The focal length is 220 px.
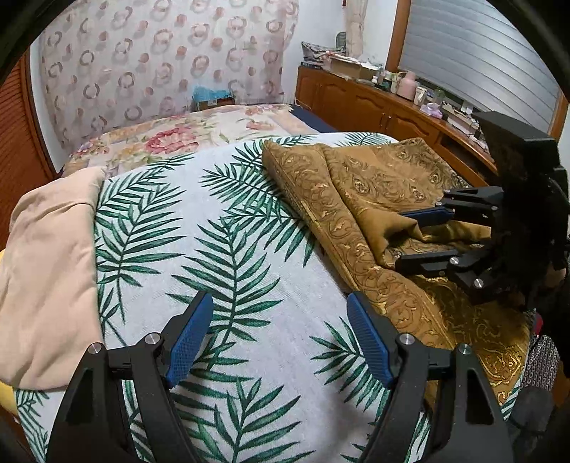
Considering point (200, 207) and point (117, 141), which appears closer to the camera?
point (200, 207)

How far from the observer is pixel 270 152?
22.4 cm

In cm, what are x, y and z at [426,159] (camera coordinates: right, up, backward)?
(23.0, 12.7, -27.0)

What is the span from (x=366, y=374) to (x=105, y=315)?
7.40 inches

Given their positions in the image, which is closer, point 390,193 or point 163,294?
point 163,294

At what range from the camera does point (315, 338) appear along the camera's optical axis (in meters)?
0.132

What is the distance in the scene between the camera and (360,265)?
146mm

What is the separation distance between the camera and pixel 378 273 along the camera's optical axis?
0.460 feet

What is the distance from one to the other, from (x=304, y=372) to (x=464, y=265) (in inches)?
4.74

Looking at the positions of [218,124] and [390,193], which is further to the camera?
[218,124]

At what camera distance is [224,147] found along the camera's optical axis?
268 millimetres

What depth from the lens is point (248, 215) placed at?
0.637ft

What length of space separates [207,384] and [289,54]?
7.631 feet

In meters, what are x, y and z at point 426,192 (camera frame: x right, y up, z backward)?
(0.193, 0.062, -0.237)

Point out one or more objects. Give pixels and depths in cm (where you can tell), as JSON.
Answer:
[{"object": "wooden cabinet", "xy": [374, 103], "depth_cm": 121.5}, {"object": "cloth", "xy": [356, 185], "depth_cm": 21.0}, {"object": "floral bedspread", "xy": [171, 139], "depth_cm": 83.8}, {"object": "folded beige garment", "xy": [46, 267]}]

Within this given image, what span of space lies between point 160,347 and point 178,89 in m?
1.959

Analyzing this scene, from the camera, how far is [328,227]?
167mm

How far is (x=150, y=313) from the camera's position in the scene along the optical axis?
0.415ft
